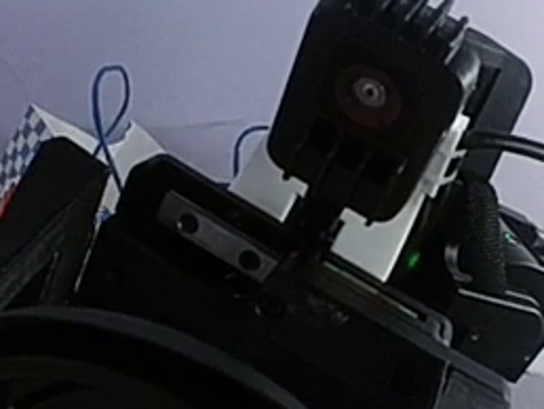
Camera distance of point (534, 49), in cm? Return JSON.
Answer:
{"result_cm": 57.0}
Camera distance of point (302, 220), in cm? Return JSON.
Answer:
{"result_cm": 19.9}
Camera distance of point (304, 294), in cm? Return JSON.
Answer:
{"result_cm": 18.1}
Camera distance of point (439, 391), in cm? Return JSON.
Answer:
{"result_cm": 16.4}
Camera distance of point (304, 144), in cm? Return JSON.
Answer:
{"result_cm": 16.0}
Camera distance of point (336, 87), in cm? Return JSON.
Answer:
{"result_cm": 14.8}
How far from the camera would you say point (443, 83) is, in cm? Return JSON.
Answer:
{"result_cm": 13.5}
